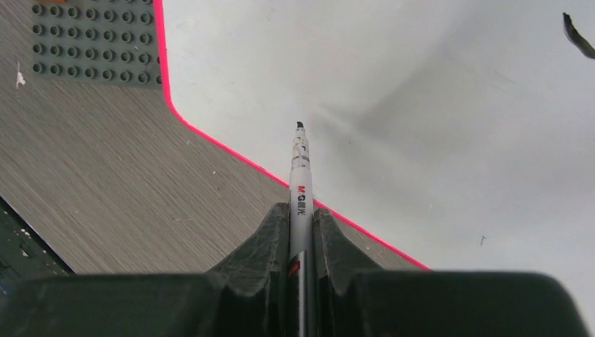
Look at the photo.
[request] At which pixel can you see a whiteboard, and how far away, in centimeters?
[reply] (456,97), 14.9cm
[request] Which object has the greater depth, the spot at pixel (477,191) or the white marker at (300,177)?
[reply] The spot at pixel (477,191)
